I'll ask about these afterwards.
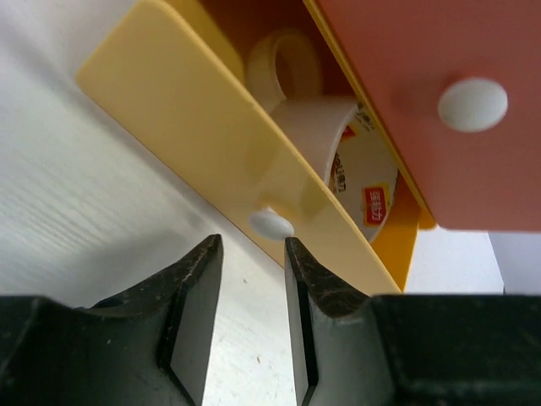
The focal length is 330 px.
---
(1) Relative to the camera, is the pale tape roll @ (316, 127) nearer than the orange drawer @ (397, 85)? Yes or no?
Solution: no
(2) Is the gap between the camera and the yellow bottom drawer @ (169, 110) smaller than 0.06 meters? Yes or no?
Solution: no
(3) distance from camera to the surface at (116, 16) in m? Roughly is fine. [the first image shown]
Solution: 0.14
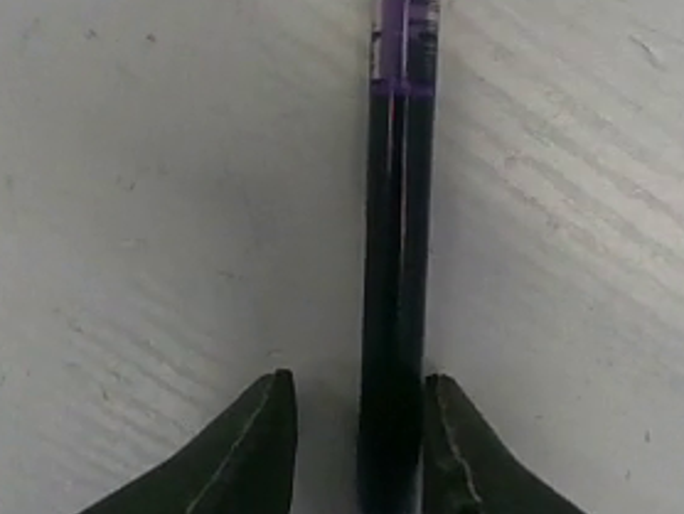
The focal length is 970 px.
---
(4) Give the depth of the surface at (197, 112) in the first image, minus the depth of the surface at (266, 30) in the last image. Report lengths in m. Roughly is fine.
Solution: -0.03
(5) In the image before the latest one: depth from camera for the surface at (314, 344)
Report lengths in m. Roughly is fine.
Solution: 0.07
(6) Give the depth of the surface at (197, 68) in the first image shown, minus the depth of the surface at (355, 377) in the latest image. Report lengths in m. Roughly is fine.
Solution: -0.05
